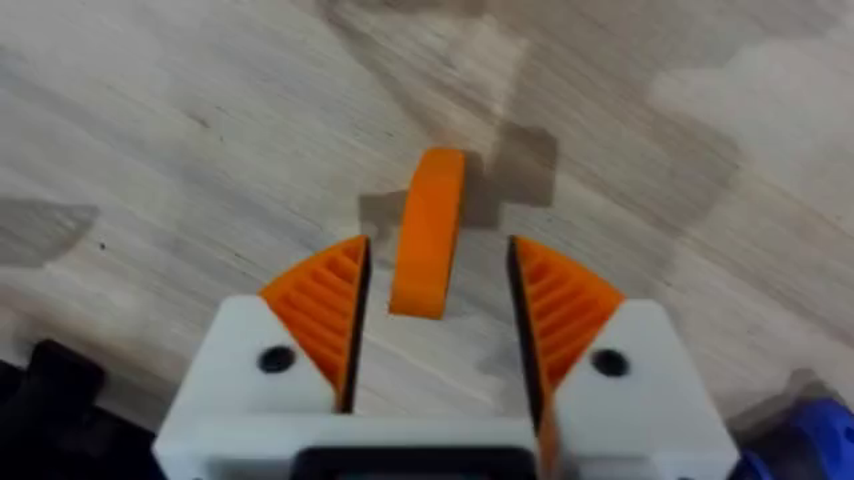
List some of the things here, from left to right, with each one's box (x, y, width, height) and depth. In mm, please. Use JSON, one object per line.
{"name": "black plastic part", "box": [0, 340, 164, 140], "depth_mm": 316}
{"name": "orange plastic block", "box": [390, 148, 74, 171], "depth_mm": 184}

